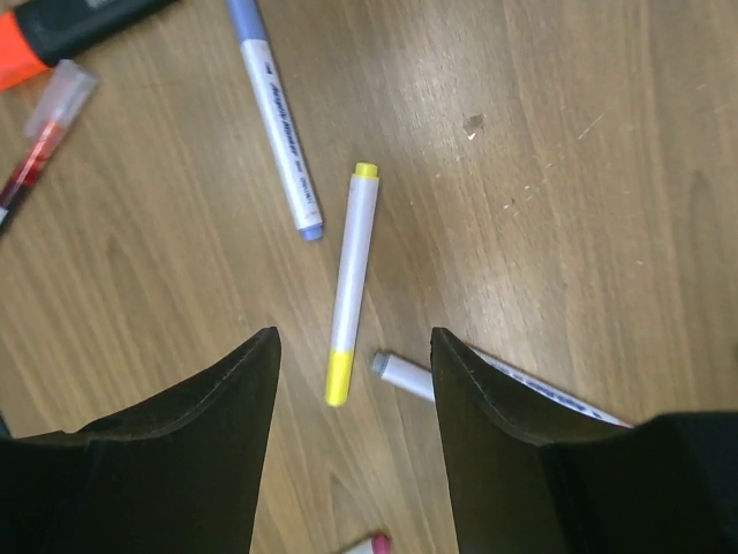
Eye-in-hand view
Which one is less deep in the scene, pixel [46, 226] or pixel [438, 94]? Pixel [438, 94].
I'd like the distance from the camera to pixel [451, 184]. About 21.4 centimetres.
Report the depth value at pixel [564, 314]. About 22.3 centimetres.
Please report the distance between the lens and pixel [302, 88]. About 21.1 centimetres.
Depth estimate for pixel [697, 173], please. About 20.3 centimetres.
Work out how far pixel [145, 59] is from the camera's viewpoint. About 21.4 centimetres.
